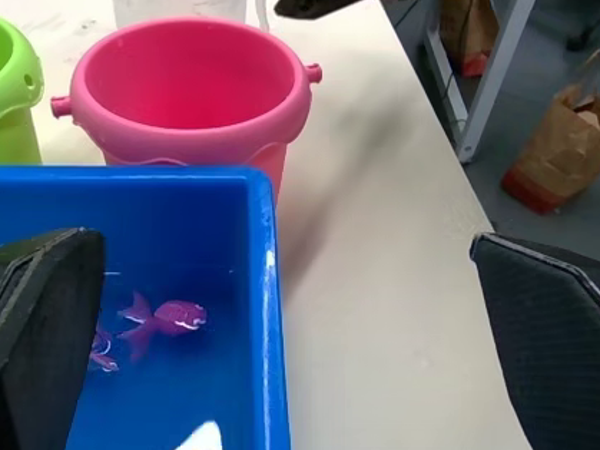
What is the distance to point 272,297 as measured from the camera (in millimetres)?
205

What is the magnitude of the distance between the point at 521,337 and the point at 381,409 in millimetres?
186

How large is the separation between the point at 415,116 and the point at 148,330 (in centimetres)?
28.3

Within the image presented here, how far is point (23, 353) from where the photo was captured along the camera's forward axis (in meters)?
0.061

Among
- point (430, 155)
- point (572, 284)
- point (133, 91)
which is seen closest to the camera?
point (572, 284)

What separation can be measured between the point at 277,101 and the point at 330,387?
159mm

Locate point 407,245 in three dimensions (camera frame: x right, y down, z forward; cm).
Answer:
(6.4, 1.3, 34.5)

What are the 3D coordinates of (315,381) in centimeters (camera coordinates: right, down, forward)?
(0.7, 7.4, 26.3)

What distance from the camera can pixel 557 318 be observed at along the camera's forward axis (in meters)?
0.077

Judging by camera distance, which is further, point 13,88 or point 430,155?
point 430,155

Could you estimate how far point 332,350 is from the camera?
0.279 m

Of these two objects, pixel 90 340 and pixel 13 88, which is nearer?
pixel 90 340

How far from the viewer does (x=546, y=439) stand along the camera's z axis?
0.080 m

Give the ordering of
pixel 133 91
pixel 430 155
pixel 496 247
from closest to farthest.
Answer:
1. pixel 496 247
2. pixel 133 91
3. pixel 430 155

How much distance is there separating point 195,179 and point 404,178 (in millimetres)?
188

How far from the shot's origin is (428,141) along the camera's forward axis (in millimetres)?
430

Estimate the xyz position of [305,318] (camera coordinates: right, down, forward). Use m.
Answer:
(0.003, 0.048, 0.291)

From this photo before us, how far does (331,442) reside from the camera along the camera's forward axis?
24.2 centimetres

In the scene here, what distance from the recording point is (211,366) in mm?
253

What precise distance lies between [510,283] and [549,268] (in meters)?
0.011

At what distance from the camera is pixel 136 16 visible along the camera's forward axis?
15.08 inches

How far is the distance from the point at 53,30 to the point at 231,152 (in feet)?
1.124

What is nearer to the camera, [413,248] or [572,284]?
[572,284]
